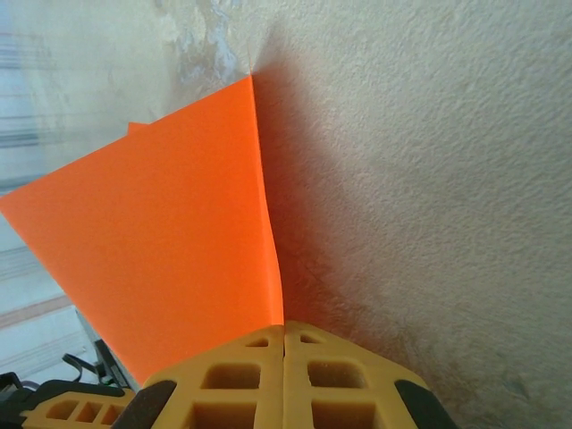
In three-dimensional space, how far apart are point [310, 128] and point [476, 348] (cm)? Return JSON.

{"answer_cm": 6.2}

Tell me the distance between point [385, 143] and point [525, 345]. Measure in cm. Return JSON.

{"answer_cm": 4.6}

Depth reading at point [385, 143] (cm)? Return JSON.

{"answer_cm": 7.5}

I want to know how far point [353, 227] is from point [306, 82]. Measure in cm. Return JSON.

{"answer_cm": 3.8}

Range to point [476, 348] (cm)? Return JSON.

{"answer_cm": 7.0}

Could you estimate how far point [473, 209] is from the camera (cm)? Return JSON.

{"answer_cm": 6.5}

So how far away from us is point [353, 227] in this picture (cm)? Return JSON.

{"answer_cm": 8.8}

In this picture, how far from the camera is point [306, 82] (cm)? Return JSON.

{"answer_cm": 8.9}

